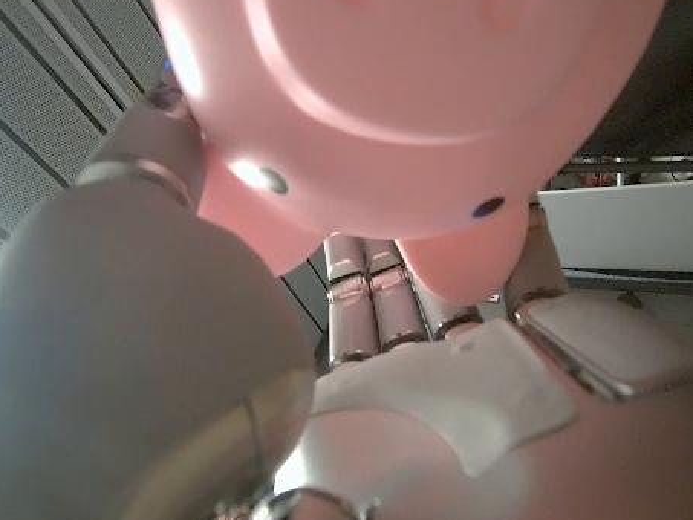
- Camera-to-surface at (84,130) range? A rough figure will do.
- Approx. 1087 mm.
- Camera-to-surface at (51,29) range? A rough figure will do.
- Approx. 1016 mm.
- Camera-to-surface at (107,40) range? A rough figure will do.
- Approx. 1142 mm.
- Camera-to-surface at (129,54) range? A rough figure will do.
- Approx. 1198 mm.
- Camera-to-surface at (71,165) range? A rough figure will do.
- Approx. 1063 mm.
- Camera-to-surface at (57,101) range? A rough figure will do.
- Approx. 1029 mm.
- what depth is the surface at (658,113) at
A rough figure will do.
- Approx. 600 mm.
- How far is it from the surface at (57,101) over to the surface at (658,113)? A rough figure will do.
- Approx. 1488 mm.
